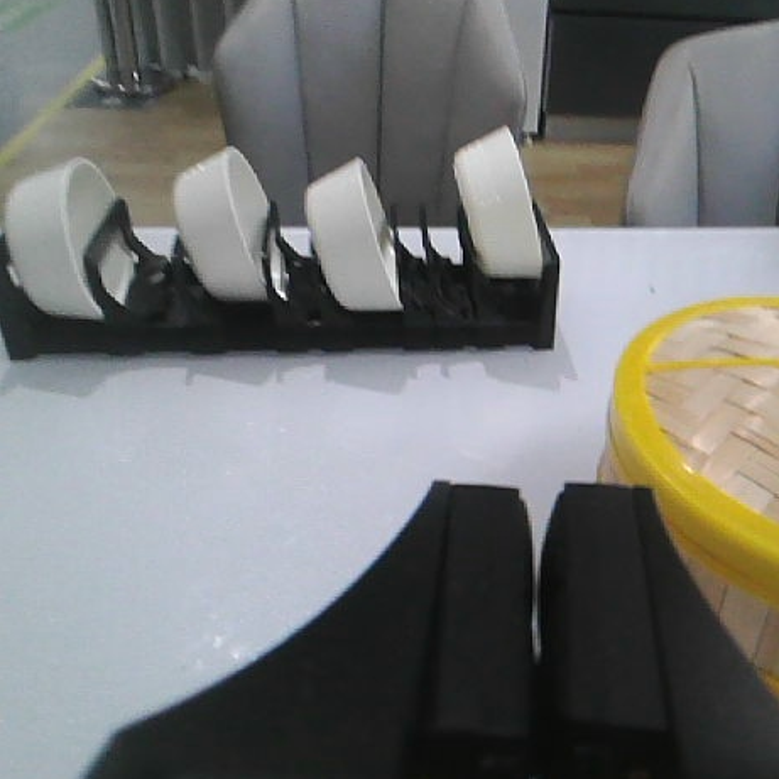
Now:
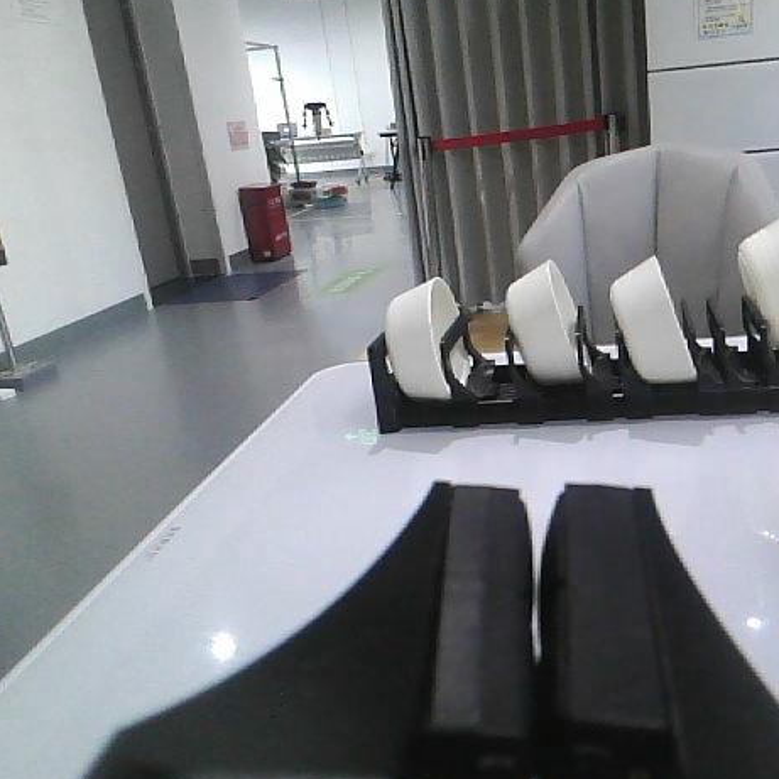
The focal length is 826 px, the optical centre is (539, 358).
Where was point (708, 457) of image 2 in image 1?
[406, 408]
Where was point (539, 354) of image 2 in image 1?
[216, 271]
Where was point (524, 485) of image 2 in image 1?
[192, 450]
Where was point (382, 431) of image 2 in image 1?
[12, 358]
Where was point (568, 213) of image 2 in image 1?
[278, 13]
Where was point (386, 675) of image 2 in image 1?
on the gripper
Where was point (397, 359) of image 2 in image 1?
[25, 267]
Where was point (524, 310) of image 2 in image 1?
[196, 217]
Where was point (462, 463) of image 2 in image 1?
[121, 410]
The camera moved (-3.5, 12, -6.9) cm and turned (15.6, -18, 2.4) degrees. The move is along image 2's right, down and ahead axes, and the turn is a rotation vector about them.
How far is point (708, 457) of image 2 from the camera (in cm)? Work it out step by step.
Match in image 1: (406, 408)
Lens distortion: small
Without the rotation = (406, 408) rotated by (-15.6, 18, -2.4) degrees = (676, 646)
Parallax in y = 646 − 457 = 189 px
Pixels from centre = 646 − 358 = 288 px
Depth = (focal length × move down − pixels from centre × move ahead) ÷ parallax = (826 × 12 − 288 × (-6.9)) ÷ 189 = (9912 − (-1987.2)) ÷ 189 = 11899.2 ÷ 189 = 63.0 cm
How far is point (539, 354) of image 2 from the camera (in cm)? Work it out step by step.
Match in image 1: (216, 271)
Lens distortion: small
Without the rotation = (216, 271) rotated by (-15.6, 18, -2.4) degrees = (492, 505)
Parallax in y = 505 − 354 = 151 px
Pixels from centre = 505 − 358 = 147 px
Depth = (focal length × move down − pixels from centre × move ahead) ÷ parallax = (826 × 12 − 147 × (-6.9)) ÷ 151 = (9912 − (-1014.3)) ÷ 151 = 10926.3 ÷ 151 = 72.4 cm
